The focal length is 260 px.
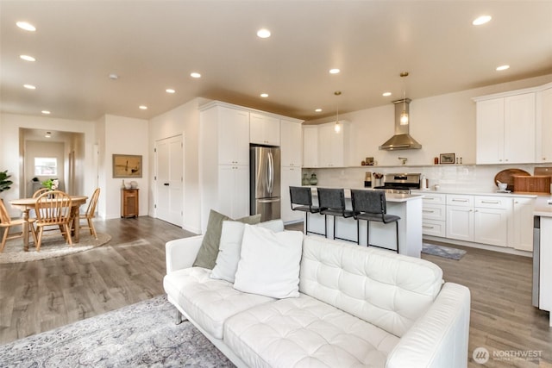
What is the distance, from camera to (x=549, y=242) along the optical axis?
2094 millimetres

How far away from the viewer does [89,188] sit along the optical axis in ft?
25.3

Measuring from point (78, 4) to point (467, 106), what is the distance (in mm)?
5845

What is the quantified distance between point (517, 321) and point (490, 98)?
12.0ft

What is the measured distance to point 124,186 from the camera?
6.99m

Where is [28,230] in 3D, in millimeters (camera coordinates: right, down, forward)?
(-3942, 740, 4145)

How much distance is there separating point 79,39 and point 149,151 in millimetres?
4612

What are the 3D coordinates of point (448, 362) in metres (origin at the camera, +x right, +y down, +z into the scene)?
(0.66, 0.69, 1.00)

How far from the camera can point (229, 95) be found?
5082 millimetres

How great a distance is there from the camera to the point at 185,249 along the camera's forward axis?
2.22 m

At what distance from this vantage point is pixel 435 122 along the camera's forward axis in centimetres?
520

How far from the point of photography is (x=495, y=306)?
7.80ft

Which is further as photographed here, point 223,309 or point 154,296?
point 154,296

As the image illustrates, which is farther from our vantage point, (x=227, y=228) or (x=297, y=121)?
(x=297, y=121)

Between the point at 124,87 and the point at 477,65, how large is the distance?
5.63 meters

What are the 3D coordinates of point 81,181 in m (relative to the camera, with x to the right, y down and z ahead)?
(-6.55, -0.09, 8.77)

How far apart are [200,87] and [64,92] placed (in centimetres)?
269

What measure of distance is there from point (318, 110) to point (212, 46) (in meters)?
3.76

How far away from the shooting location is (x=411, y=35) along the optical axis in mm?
2906

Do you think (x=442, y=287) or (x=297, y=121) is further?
(x=297, y=121)

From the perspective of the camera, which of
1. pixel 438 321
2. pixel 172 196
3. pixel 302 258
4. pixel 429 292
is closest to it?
pixel 438 321

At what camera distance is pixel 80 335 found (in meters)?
1.94

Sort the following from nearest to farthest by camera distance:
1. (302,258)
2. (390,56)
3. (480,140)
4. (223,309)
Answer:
(223,309) < (302,258) < (390,56) < (480,140)
